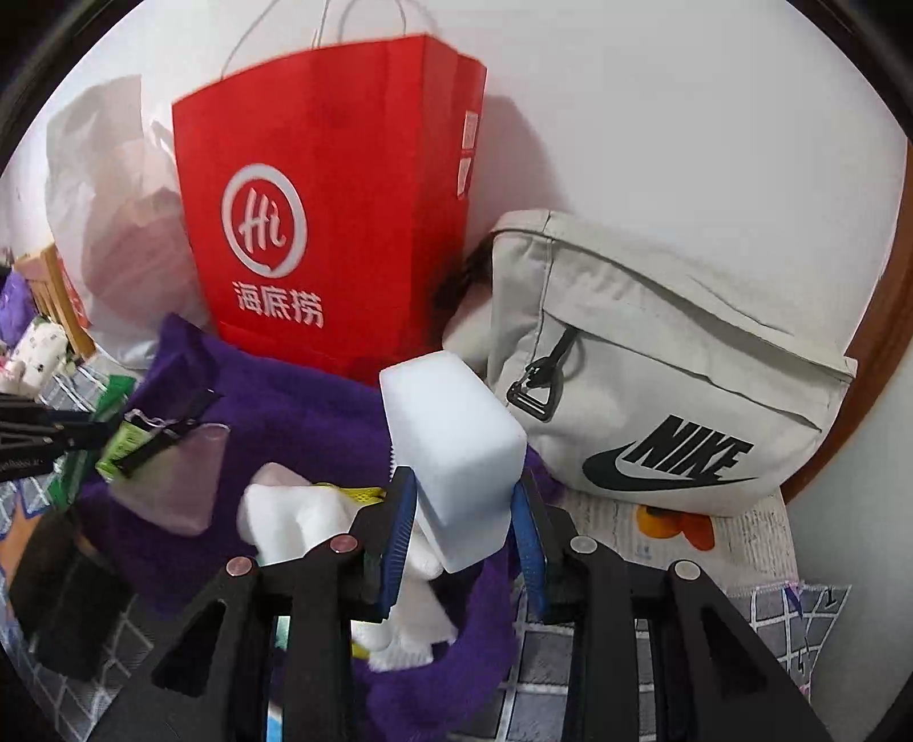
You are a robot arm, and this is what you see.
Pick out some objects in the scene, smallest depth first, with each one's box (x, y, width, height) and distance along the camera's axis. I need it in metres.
white plush toy: [237, 463, 220, 208], 0.135 m
red paper bag: [173, 35, 313, 349], 0.171 m
beige Nike bag: [488, 211, 368, 304], 0.186 m
purple cloth: [75, 316, 443, 426], 0.261 m

